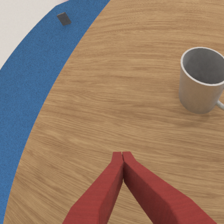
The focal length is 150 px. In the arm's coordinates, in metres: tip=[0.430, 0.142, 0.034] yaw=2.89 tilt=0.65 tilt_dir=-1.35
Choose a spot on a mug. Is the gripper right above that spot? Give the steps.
Mug: pixel (206, 72)
Spot straight below the gripper: (139, 170)
Gap right in the picture ≈ 0.155 m
Gap up in the picture ≈ 0.149 m
Picture right, in the arm's axes = (cos(yaw), sin(yaw)) = (cos(2.89), sin(2.89)) = (-0.969, 0.249)
Picture up, in the arm's axes = (-sin(yaw), cos(yaw)) = (-0.249, -0.969)
Move = gap right × picture right + gap up × picture up = 0.155 × (-0.969, 0.249) + 0.149 × (-0.249, -0.969) = (-0.187, -0.106) m
New position = tip + move = (0.430, 0.142) + (-0.187, -0.106) = (0.243, 0.036) m
Length of the move = √((-0.187)² + (-0.106)²) = 0.215 m
Lined up (within 0.02 m)? 0.215 ≥ 0.02, so no
